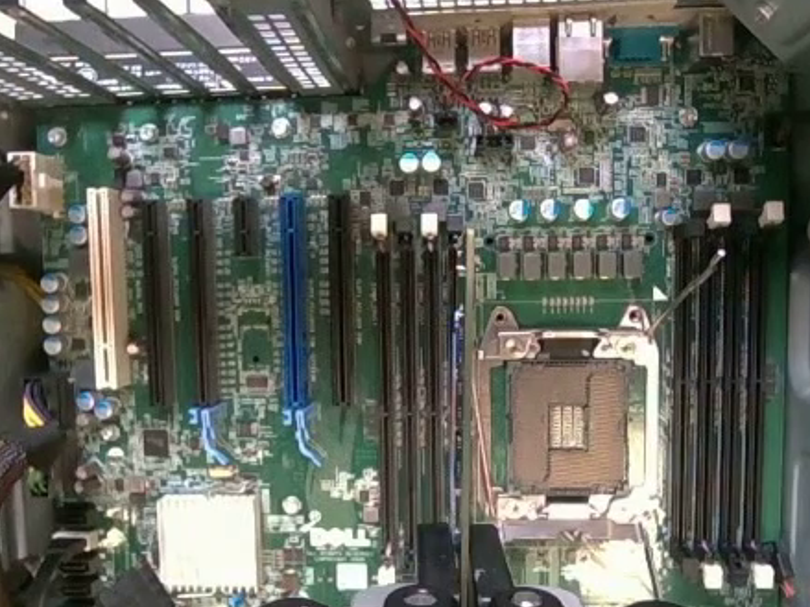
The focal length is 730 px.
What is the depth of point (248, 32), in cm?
22.7
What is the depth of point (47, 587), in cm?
30.1
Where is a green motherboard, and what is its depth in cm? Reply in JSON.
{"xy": [325, 249], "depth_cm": 31.4}
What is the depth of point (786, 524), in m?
0.302
